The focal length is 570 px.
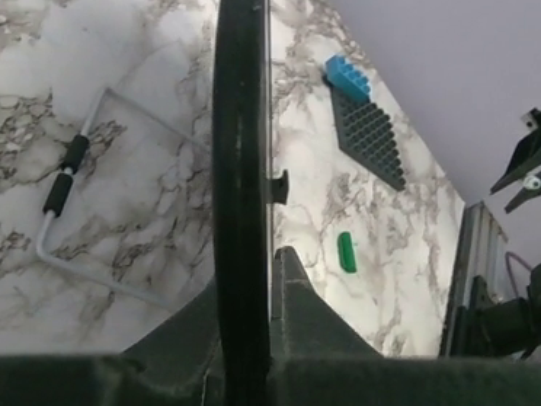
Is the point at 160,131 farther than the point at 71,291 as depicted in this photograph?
Yes

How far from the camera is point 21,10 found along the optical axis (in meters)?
0.379

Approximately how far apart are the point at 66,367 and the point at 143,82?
0.429 metres

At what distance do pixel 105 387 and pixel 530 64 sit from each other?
36.22 inches

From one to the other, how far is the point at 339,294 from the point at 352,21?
535mm

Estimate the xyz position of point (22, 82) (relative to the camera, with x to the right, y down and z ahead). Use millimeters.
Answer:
(-153, -75, 354)

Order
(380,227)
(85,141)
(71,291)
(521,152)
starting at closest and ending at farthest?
(71,291), (85,141), (521,152), (380,227)

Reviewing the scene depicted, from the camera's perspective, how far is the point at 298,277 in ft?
0.403

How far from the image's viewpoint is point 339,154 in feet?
2.128

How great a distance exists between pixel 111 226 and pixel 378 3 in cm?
66.4

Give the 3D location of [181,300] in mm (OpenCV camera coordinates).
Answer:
(-58, 63, 376)

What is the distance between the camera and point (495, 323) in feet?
2.295

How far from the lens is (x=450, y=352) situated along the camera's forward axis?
0.646 metres

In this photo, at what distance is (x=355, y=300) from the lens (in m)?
0.539

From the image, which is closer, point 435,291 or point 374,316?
point 374,316

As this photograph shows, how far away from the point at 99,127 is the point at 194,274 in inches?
4.67

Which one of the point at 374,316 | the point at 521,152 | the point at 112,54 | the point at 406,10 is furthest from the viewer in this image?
the point at 406,10

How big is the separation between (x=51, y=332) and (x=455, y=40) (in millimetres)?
755

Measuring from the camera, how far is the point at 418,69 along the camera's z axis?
0.895 metres

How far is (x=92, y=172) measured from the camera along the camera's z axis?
36.5cm

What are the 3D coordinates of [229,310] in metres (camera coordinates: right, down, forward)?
(-0.005, 0.014, 0.074)

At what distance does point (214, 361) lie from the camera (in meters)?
0.078

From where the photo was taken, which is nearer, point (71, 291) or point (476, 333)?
point (71, 291)
